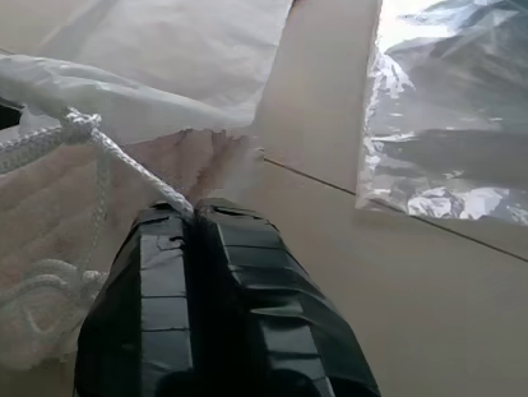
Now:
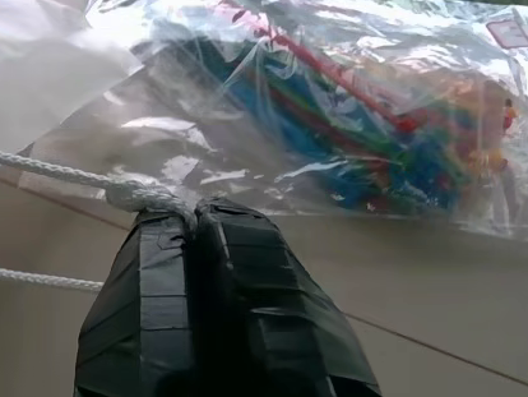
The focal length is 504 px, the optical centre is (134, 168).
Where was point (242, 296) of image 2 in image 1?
on the gripper
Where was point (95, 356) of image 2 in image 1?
on the gripper
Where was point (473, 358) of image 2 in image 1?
out of view
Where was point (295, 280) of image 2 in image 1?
on the gripper
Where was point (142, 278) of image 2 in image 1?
on the gripper
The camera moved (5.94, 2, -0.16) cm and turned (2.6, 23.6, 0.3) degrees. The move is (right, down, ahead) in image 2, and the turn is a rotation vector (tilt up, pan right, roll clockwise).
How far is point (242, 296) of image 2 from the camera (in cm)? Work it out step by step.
In image 1: it moves with the camera, so can't triangulate
Estimated depth ≈ 6.4 cm
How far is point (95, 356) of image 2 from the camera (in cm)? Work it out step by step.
In image 1: it moves with the camera, so can't triangulate
Estimated depth ≈ 6.0 cm
